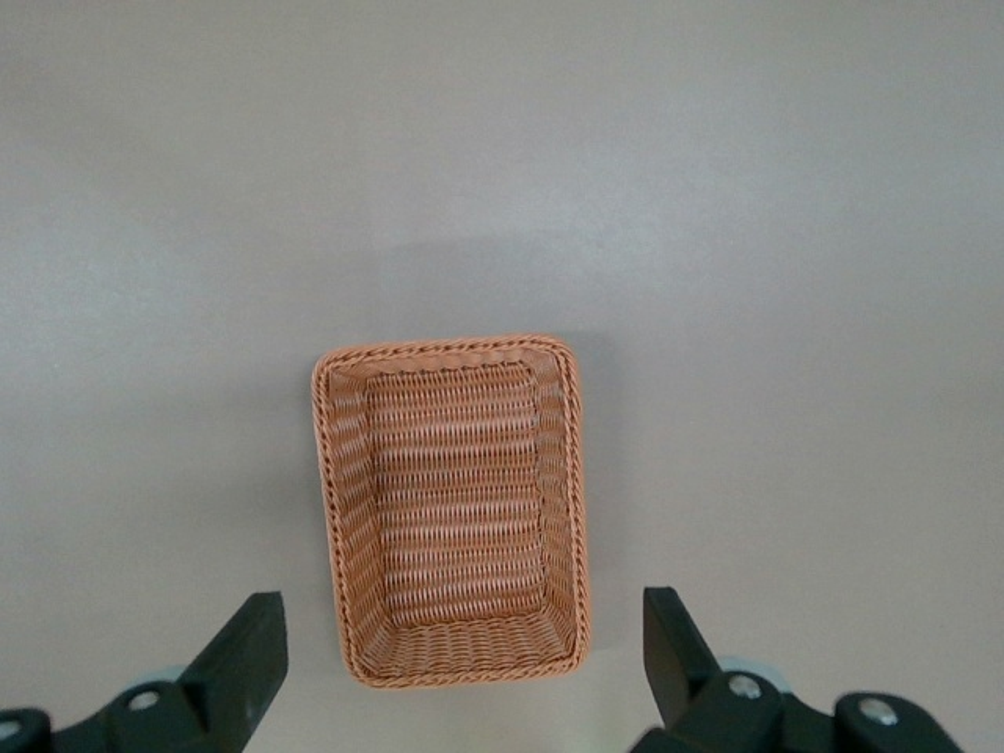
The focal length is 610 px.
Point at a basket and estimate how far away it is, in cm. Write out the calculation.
Position in the image: (451, 446)
Endpoints: (442, 341), (466, 681)
Apparent size = sqrt((466 - 442)^2 + (681 - 341)^2) = 341 px
Actual size ≈ 34.1 cm
Distance = focal length * actual size / apparent size = 610 * 34.1 / 341 = 61.0 cm
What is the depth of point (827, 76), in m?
0.569
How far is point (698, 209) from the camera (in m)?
0.587
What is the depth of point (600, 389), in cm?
61.3
